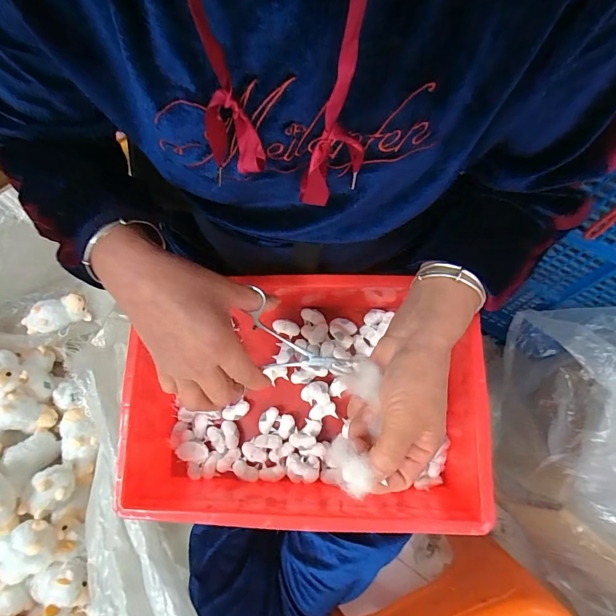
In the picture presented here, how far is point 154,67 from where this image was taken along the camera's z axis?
239mm

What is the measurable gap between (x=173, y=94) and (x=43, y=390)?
738 mm

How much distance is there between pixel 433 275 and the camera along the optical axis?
322 mm

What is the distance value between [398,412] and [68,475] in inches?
25.59

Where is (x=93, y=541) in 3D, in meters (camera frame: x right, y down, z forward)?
(-0.305, 0.331, 0.520)

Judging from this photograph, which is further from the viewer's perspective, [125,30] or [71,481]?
[71,481]

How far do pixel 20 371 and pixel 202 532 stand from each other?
490 mm

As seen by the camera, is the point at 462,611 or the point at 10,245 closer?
the point at 462,611

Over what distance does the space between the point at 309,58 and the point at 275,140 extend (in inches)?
2.49

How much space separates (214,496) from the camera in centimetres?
42.8

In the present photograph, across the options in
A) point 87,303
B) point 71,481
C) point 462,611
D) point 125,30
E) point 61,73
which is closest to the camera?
point 125,30

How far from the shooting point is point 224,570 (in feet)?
1.62

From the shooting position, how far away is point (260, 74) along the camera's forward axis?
0.766ft

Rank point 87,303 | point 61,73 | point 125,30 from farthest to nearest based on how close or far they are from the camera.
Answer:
point 87,303 > point 61,73 > point 125,30

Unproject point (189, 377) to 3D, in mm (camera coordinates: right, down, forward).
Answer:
(-97, 57, 300)

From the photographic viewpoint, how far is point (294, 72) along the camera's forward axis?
0.22 meters

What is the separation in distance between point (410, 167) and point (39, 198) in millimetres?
314

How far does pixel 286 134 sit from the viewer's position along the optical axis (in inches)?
10.32

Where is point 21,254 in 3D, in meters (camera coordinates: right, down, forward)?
(-0.516, -0.097, 0.661)

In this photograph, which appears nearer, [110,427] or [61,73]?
[61,73]

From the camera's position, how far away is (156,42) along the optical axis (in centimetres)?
22.4

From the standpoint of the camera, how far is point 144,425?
41.1 cm

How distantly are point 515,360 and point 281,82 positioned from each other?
55.8 centimetres
